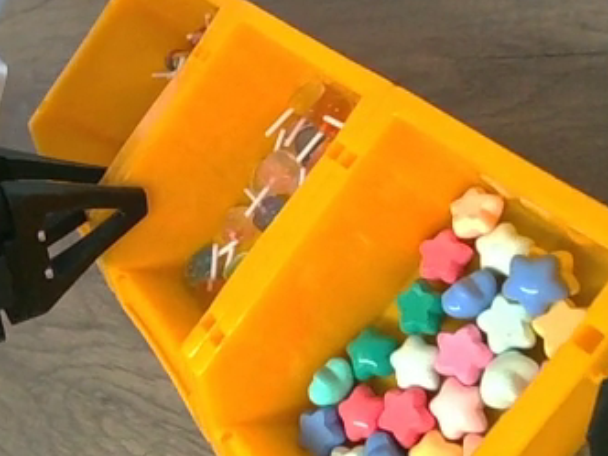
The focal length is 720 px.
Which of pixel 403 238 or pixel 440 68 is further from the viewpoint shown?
pixel 440 68

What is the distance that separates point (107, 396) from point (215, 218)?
0.13 metres

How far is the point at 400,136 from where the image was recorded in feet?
0.93

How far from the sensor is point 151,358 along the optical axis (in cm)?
43.1

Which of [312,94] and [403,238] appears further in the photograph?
[312,94]

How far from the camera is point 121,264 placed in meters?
0.40

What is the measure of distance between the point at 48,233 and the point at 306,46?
171mm

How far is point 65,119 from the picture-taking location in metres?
0.47

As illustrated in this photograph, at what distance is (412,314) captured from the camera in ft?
1.04

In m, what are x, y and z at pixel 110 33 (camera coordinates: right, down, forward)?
(-0.128, -0.128, 0.456)

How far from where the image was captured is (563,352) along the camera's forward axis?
0.22m

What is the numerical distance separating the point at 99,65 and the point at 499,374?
326mm

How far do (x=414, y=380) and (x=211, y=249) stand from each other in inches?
6.12

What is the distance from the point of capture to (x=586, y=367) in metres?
0.22

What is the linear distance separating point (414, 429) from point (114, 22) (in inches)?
12.34

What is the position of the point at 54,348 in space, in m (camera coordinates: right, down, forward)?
(-0.174, 0.084, 0.493)

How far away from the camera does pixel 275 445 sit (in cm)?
32.7

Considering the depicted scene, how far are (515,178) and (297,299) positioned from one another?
109mm

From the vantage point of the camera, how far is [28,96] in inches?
25.60

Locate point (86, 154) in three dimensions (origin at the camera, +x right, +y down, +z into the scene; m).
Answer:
(-0.151, -0.051, 0.486)
